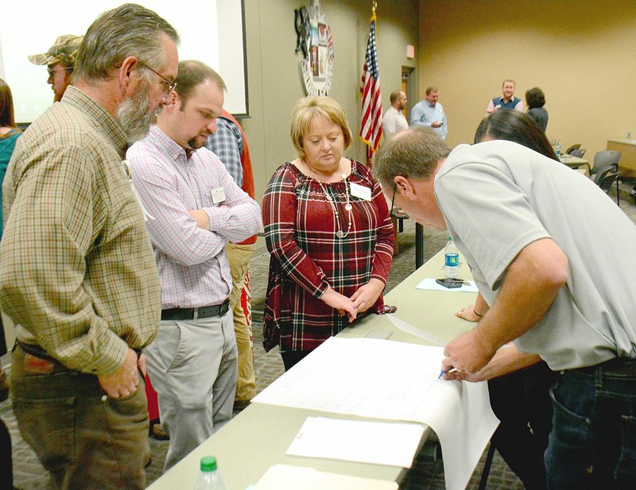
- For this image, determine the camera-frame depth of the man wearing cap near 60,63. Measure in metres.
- 3.38 meters, roughly.
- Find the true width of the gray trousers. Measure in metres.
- roughly 0.35 meters
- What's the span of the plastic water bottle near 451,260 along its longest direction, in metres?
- Maybe 0.22 meters.
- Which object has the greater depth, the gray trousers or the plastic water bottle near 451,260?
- The plastic water bottle is further away.
